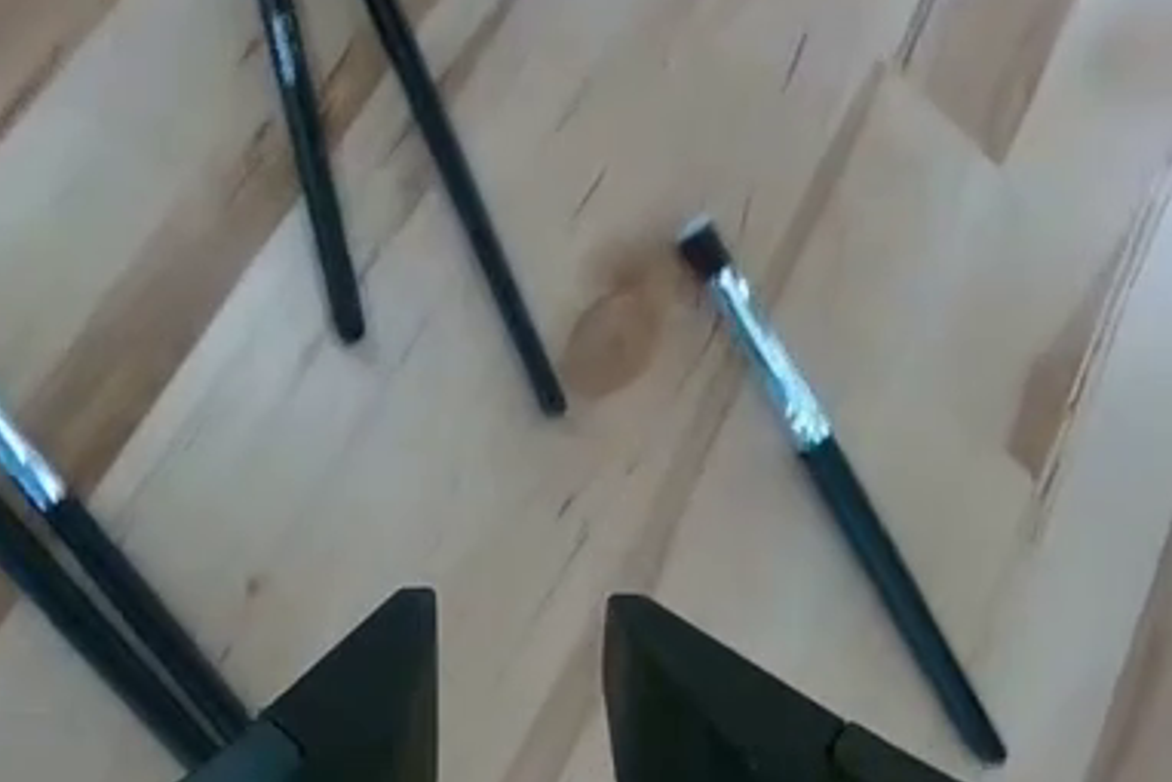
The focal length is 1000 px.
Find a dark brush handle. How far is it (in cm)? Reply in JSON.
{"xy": [832, 476], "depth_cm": 20.8}
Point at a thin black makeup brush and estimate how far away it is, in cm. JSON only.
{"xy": [704, 253], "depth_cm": 20.3}
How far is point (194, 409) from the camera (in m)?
0.17
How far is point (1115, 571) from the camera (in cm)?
24.1
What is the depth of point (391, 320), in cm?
18.3
